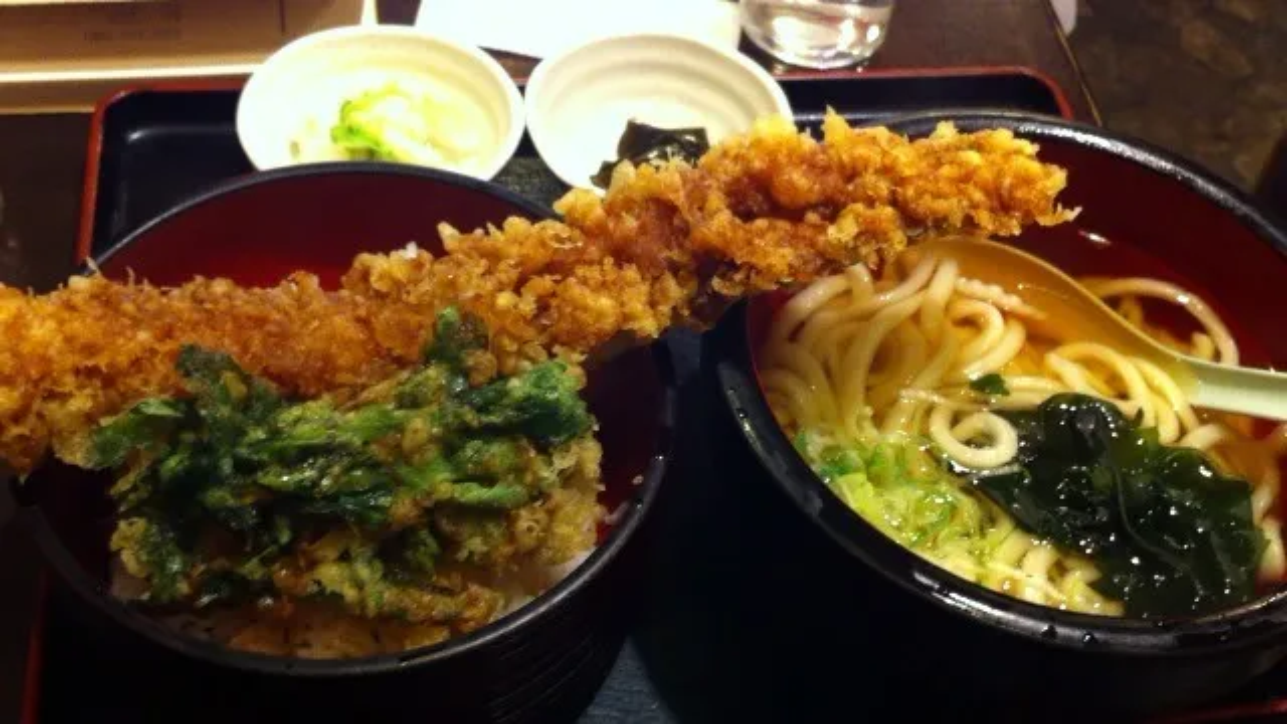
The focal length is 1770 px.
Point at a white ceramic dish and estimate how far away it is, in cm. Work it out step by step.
Location: (371, 67)
Opposite edges: (242, 95), (517, 91)
Size in pixels = √((517 - 242)² + (95 - 91)²) = 275 px
Physical size ≈ 9.8 cm
Depth = focal length × physical size / size in pixels = 1770 × 9.8 / 275 = 63.1 cm
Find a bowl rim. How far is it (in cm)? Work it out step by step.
Location: (411, 656)
Opposite edges: (43, 554), (676, 415)
Size in pixels = √((676 - 43)² + (554 - 415)²) = 648 px
Physical size ≈ 16.3 cm
Depth = focal length × physical size / size in pixels = 1770 × 16.3 / 648 = 44.5 cm
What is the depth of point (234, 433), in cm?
44.5
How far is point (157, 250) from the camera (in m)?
0.511
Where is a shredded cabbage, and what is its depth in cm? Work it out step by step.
Location: (405, 127)
Opposite edges: (338, 121), (477, 137)
Size in pixels = √((477 - 338)² + (137 - 121)²) = 140 px
Physical size ≈ 4.9 cm
Depth = focal length × physical size / size in pixels = 1770 × 4.9 / 140 = 62.0 cm
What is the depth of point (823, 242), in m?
0.466
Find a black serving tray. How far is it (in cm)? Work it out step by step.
Location: (206, 133)
Opposite edges: (93, 165), (1050, 85)
Size in pixels = √((1050 - 93)² + (165 - 85)²) = 960 px
Physical size ≈ 33.2 cm
Depth = focal length × physical size / size in pixels = 1770 × 33.2 / 960 = 61.2 cm
